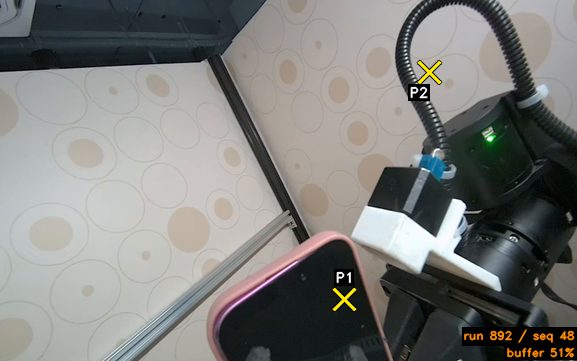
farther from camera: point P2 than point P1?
yes
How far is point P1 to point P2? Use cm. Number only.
59.9
